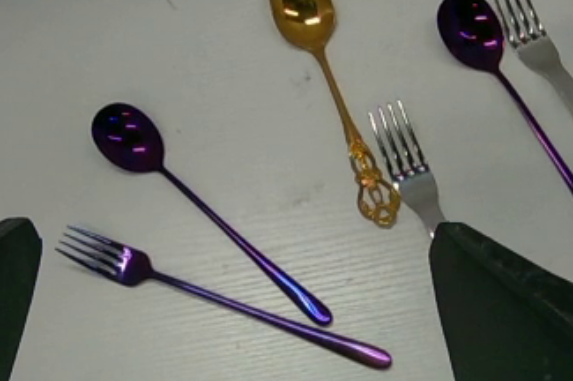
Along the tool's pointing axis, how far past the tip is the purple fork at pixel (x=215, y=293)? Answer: 11.8 cm.
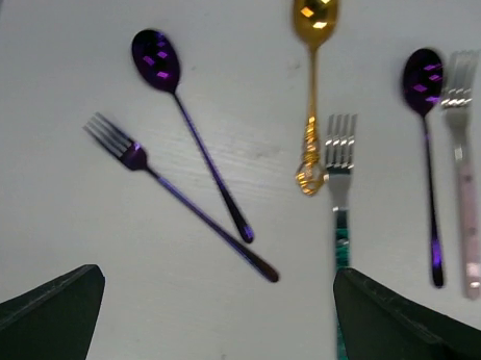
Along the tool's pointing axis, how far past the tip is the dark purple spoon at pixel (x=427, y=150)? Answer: 20.4 cm.
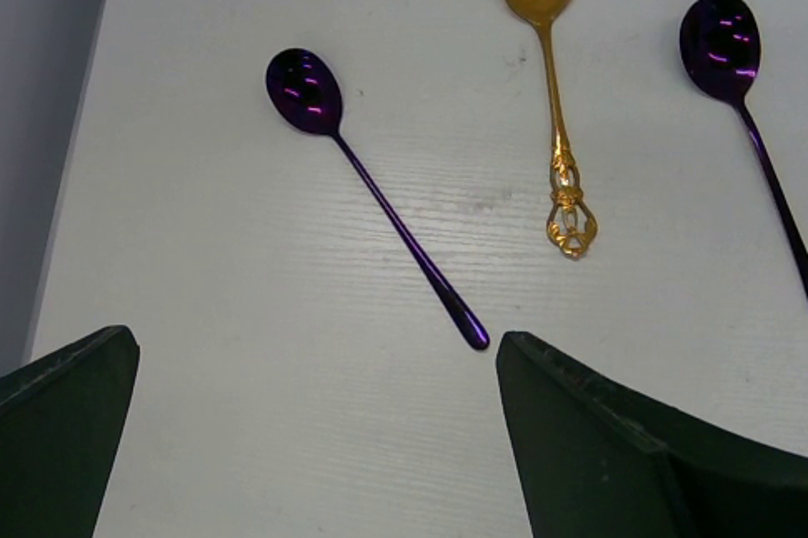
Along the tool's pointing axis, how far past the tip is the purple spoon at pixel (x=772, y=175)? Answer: 16.3 cm.
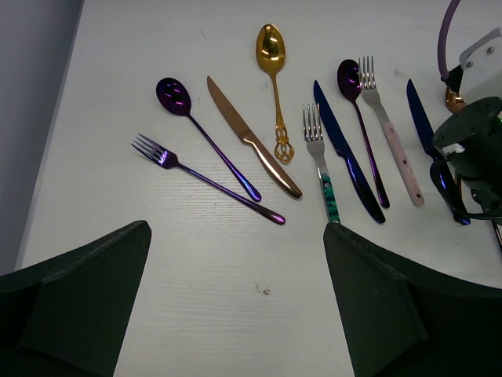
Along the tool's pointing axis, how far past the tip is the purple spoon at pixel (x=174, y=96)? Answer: 27.1 cm.
